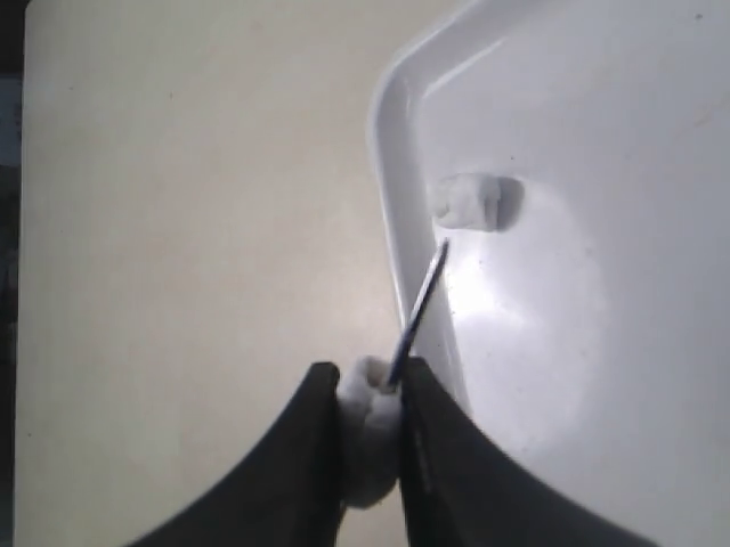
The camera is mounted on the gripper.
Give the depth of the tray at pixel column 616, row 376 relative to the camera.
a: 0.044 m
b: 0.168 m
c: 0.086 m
b
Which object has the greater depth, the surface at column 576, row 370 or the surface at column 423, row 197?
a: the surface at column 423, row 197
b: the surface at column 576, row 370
a
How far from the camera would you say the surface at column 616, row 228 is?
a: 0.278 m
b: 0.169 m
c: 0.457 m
b
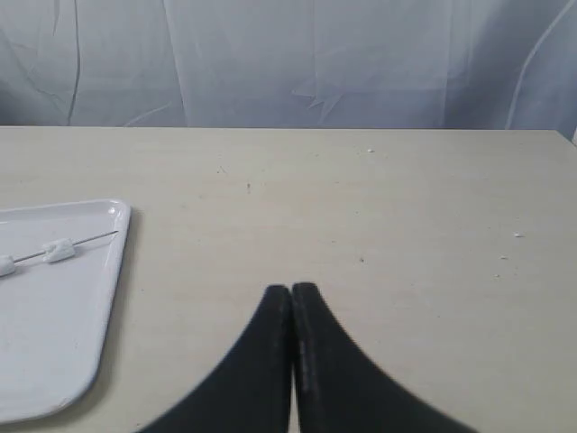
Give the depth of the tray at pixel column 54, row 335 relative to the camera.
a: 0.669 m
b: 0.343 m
b
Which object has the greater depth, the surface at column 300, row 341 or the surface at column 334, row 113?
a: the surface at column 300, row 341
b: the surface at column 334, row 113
b
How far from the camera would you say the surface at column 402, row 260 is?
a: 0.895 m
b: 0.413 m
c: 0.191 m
b
